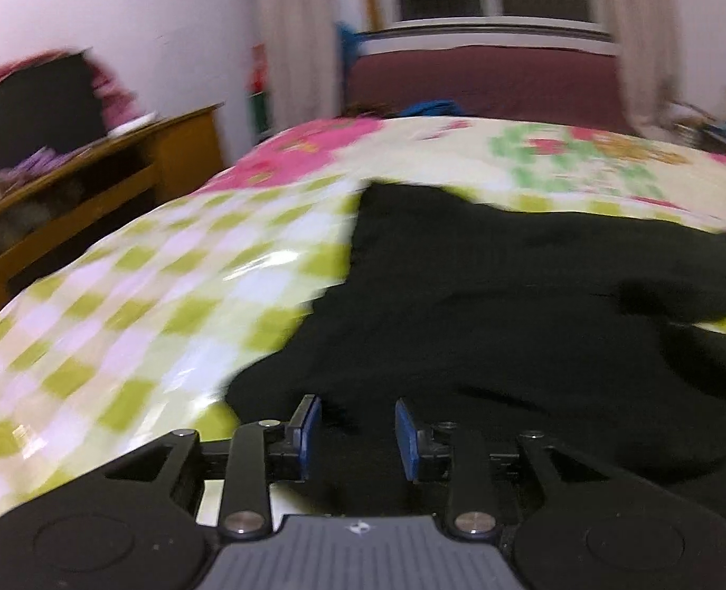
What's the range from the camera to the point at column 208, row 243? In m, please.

0.501 m

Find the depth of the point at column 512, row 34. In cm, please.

168.2 cm

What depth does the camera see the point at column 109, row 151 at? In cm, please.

97.8 cm

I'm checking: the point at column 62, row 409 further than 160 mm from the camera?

yes

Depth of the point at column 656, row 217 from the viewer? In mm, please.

440 mm

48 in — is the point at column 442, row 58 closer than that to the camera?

no

